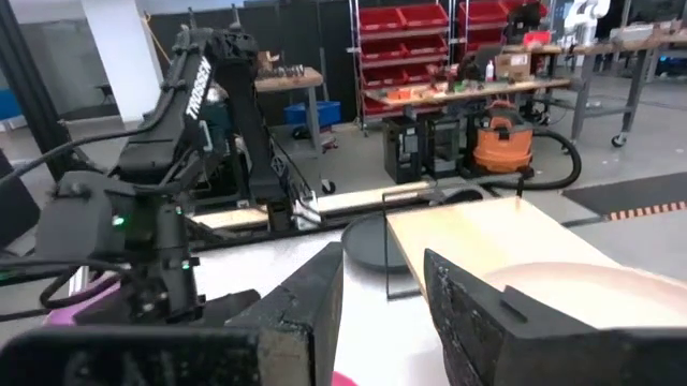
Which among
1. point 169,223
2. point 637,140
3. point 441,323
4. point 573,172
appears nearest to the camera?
point 441,323

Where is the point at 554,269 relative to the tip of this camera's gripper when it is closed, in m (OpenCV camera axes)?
(0.161, 0.043, 0.174)

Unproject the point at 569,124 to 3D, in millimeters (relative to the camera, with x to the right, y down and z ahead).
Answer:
(2279, -713, 3503)

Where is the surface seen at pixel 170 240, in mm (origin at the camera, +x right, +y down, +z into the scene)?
(-166, 43, 328)

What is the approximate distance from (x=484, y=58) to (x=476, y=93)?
70.9 cm

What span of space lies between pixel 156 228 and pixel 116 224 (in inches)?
1.66

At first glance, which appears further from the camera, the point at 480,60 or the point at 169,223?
the point at 480,60

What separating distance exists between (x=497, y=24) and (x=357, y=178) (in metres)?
2.42

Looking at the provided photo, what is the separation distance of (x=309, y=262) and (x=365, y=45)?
3973 mm

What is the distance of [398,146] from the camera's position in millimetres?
2841

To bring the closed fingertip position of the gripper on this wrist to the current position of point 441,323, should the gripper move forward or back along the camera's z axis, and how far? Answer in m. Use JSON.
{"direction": "back", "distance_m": 0.020}

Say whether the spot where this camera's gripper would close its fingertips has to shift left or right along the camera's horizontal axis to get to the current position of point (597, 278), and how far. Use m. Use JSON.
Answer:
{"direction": "right", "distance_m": 0.186}

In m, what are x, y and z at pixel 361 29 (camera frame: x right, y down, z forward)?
(0.169, -1.744, 3.646)

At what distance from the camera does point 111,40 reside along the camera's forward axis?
162.84 inches

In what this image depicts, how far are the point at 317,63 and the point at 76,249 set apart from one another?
412.0cm

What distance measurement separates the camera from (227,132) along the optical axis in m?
2.61

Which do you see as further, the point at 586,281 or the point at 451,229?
the point at 451,229

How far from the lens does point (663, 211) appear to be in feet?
7.16

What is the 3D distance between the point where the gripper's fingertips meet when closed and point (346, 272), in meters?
0.50

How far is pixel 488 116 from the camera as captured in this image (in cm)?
285.7

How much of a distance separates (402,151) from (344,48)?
72.54 inches

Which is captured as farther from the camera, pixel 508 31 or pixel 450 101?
pixel 508 31

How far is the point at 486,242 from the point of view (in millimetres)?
384

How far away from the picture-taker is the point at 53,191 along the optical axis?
0.28 metres

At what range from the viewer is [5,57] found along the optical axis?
522 millimetres

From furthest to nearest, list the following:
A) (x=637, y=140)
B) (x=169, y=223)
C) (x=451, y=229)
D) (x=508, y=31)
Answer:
1. (x=508, y=31)
2. (x=637, y=140)
3. (x=451, y=229)
4. (x=169, y=223)

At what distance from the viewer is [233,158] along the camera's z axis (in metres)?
2.81
